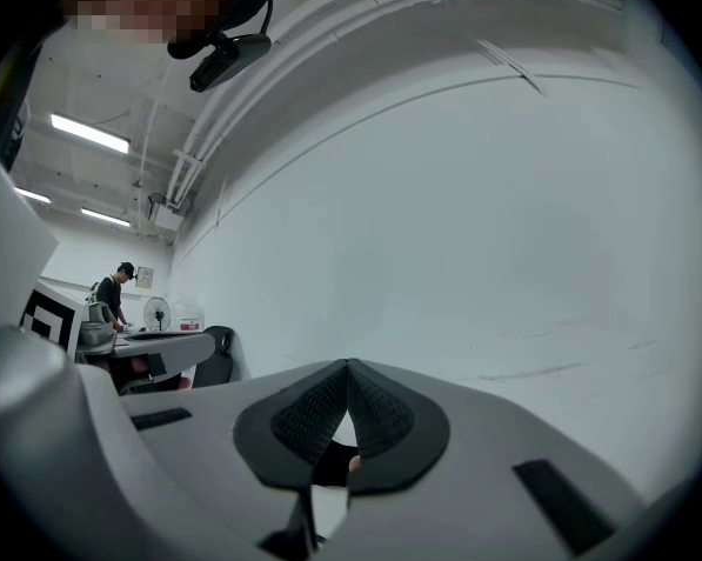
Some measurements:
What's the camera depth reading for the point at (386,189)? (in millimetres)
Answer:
608 millimeters
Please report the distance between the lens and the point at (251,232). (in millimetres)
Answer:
1094 millimeters
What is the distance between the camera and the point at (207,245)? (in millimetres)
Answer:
1645 millimeters
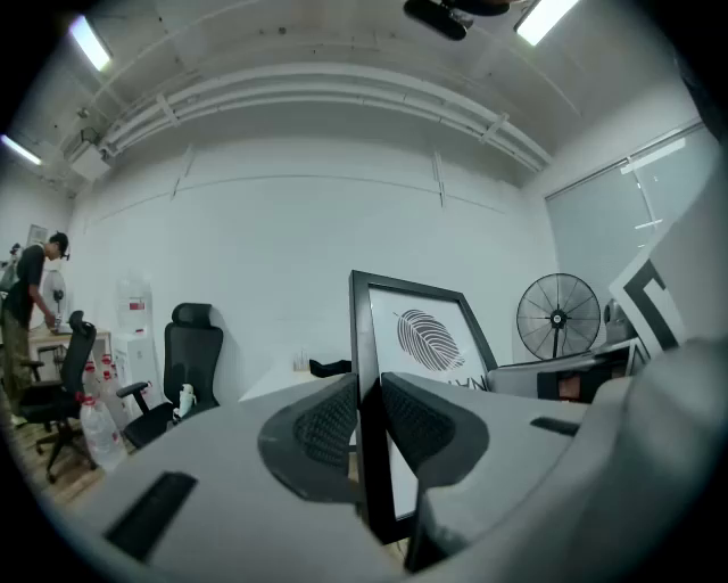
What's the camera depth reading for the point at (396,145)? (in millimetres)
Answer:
1422 millimeters
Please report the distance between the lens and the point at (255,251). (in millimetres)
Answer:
1117 millimeters
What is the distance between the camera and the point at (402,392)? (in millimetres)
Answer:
86 millimeters
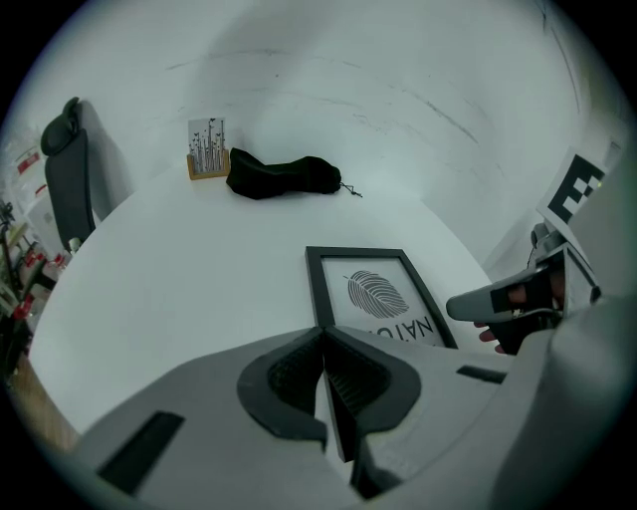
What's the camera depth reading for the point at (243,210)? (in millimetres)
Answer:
234 millimeters
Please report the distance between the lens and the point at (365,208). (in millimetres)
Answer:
328 millimeters
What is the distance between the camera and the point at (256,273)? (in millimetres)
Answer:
159 millimeters
